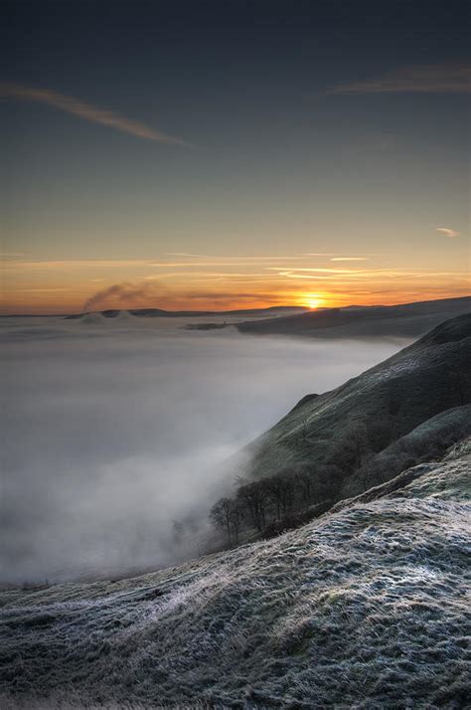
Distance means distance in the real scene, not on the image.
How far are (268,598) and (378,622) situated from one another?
4.41 meters

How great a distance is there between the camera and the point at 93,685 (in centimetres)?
1461

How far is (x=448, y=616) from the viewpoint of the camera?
1290 centimetres

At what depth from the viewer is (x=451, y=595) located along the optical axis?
47.3ft

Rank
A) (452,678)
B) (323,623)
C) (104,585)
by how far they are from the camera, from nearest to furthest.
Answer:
(452,678)
(323,623)
(104,585)

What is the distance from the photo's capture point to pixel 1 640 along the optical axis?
20.7 metres

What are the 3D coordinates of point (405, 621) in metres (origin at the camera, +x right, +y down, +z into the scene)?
(4.98, 7.76, 12.73)

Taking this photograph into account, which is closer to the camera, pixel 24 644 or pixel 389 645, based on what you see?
pixel 389 645

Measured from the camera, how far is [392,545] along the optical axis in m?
18.6

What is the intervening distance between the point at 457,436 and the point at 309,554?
228ft

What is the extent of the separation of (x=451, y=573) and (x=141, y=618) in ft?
43.1

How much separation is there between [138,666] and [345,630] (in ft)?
23.6

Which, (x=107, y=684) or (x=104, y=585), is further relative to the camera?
(x=104, y=585)

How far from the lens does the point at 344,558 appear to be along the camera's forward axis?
1770cm

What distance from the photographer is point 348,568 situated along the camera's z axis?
17.0 m

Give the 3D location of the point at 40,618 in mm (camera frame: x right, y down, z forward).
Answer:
(-10228, 13768, 22844)

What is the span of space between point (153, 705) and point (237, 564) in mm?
10854

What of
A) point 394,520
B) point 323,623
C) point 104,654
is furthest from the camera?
point 394,520

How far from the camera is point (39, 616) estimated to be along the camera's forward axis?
2320 centimetres

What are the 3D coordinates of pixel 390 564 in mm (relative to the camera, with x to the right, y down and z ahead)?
(6079, 8229, 17156)

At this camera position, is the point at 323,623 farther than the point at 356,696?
Yes

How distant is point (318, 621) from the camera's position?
1330 cm

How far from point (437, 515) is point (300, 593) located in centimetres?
1140
